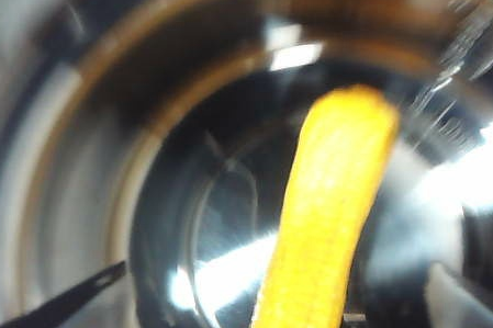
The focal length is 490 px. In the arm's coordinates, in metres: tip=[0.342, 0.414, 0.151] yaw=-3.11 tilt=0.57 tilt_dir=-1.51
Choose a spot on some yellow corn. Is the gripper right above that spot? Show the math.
Yellow corn: pixel (326, 247)
Going straight down, the gripper lands at: (282, 274)
Offset right in the image ~ 0.016 m
Offset up in the image ~ 0.010 m
Image right, in the arm's axes = (cos(yaw), sin(yaw)) = (cos(-3.11), sin(-3.11)) = (-1.000, -0.032)
Image up, in the arm's axes = (-sin(yaw), cos(yaw)) = (0.032, -1.000)
Move = offset right * image right + offset up * image up = 0.016 * (-1.000, -0.032) + 0.010 * (0.032, -1.000) = (-0.016, -0.011) m
Goal = tip + move = (0.342, 0.414) + (-0.016, -0.011) = (0.326, 0.403) m
Distance to move = sqrt((-0.016)**2 + (-0.011)**2) = 0.019 m
Lined up (within 0.02 m)? 0.019 < 0.02, so yes
